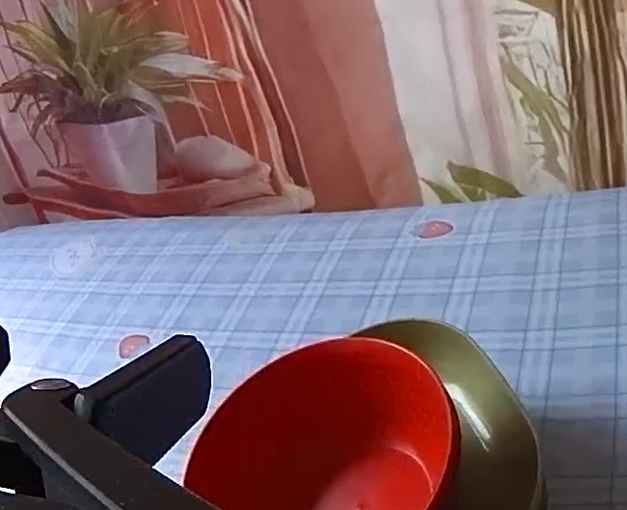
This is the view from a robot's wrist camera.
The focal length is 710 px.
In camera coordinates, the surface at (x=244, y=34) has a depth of 62.5 centimetres.
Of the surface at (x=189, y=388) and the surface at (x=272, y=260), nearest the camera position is the surface at (x=189, y=388).
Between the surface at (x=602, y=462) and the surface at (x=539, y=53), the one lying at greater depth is the surface at (x=539, y=53).
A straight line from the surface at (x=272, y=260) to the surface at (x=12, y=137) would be 48.6 centimetres long.
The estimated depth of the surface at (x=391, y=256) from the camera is 51.0 centimetres.
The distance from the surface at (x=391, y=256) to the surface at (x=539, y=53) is 19.7 centimetres.
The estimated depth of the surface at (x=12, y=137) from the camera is 85.3 centimetres.
